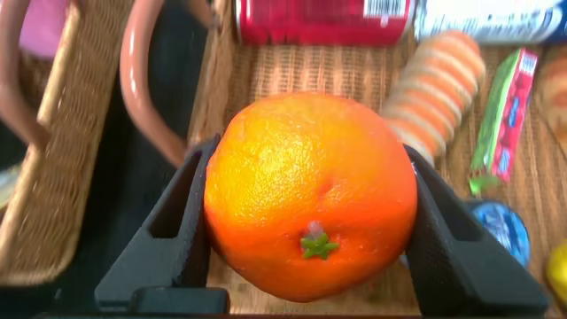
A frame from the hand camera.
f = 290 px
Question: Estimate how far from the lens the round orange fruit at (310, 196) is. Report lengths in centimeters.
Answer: Somewhere near 7.9 centimeters.

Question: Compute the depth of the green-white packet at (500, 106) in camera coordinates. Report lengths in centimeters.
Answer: That's 24.5 centimeters.

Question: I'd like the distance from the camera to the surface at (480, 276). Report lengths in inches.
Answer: Roughly 2.8 inches.

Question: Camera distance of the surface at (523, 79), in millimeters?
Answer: Its depth is about 251 millimeters.

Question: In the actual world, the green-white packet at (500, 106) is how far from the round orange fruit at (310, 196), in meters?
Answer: 0.252 meters

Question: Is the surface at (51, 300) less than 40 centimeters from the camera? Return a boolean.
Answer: True

